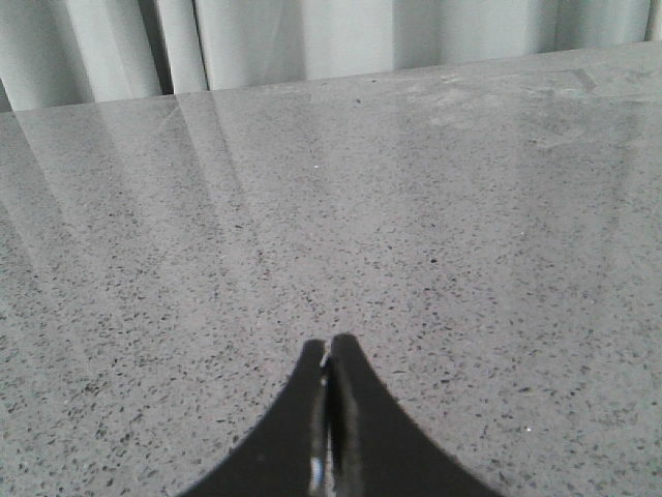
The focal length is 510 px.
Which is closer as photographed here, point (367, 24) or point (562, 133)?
point (562, 133)

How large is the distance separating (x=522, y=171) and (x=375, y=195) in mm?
100

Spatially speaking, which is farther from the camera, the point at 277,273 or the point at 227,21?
the point at 227,21

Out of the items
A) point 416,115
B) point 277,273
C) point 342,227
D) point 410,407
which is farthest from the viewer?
point 416,115

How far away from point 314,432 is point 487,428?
12.0 centimetres

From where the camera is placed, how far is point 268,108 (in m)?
0.541

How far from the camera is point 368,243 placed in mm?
286

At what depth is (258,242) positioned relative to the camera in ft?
0.986

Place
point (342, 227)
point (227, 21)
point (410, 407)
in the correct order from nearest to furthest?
1. point (410, 407)
2. point (342, 227)
3. point (227, 21)

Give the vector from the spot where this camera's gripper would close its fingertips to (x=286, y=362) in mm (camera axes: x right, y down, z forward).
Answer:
(-20, 21, 96)

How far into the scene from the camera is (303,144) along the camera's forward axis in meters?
0.436

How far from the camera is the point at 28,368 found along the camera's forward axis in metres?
0.228

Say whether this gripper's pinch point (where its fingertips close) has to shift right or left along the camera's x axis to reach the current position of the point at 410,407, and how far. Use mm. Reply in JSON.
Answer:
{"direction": "right", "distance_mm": 27}

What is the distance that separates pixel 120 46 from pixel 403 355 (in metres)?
0.552

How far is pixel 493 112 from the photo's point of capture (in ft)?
1.476

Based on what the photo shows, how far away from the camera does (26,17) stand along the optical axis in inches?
23.81

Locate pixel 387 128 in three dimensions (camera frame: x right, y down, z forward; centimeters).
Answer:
(5.2, -9.4, 44.5)

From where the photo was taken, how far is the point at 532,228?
0.919ft

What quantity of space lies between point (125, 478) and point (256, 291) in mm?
105

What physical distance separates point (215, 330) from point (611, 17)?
1.979 feet

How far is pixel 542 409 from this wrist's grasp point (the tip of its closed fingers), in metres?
0.100

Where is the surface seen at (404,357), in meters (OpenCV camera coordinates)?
(0.032, 0.049, 0.208)

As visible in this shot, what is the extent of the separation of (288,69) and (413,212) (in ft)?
1.260

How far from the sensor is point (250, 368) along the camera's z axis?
0.212 m

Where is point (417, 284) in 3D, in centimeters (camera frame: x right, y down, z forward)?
(4.4, 2.3, 24.9)

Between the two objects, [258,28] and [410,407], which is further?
[258,28]

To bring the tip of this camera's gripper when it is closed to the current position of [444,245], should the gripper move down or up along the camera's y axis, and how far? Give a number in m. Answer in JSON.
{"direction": "up", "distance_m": 0.027}
